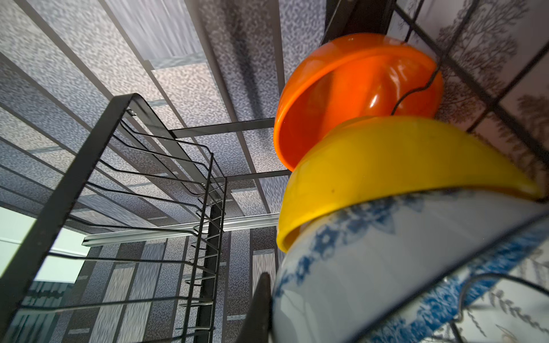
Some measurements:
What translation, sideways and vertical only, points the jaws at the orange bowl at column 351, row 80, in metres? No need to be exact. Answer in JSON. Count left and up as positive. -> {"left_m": -0.06, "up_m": 0.08}
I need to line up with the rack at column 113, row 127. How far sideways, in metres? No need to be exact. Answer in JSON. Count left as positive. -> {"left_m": 0.12}
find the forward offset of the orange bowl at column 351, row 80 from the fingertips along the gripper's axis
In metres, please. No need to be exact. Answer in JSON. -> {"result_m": 0.10}
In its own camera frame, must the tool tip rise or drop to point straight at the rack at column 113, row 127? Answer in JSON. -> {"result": "up"}
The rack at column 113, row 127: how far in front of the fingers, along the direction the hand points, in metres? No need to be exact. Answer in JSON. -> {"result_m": 0.08}
